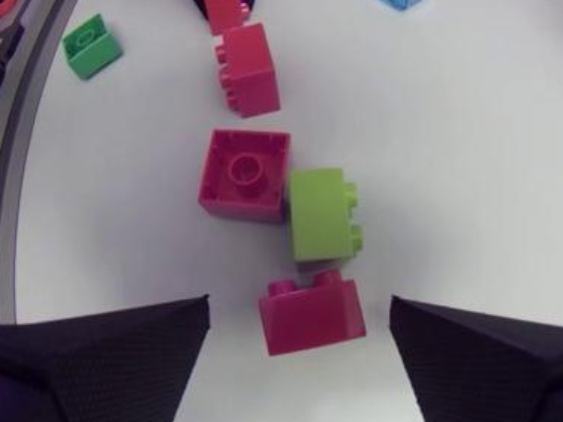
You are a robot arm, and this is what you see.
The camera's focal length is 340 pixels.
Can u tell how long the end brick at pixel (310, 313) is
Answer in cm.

around 3.2 cm

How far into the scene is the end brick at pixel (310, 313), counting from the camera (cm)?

around 10.5 cm

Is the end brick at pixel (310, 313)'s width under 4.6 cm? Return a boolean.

true

